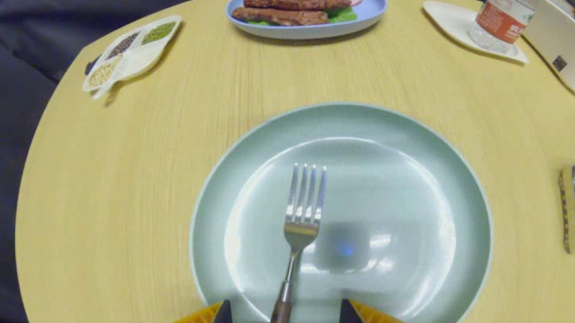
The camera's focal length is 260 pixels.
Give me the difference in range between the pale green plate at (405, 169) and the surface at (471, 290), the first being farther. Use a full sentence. The range offset of the pale green plate at (405, 169) beyond the surface at (471, 290) is 62 mm.
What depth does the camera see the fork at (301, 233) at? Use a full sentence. The estimated depth of the fork at (301, 233) from the camera is 172 mm.
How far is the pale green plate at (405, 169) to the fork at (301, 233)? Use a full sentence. distance from the pale green plate at (405, 169) to the fork at (301, 233) is roughly 96 mm
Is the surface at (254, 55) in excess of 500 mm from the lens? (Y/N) N.
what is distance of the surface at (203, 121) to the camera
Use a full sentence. In this image, the depth of the surface at (203, 121) is roughly 238 mm.
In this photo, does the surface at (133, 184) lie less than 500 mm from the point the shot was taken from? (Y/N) Y.
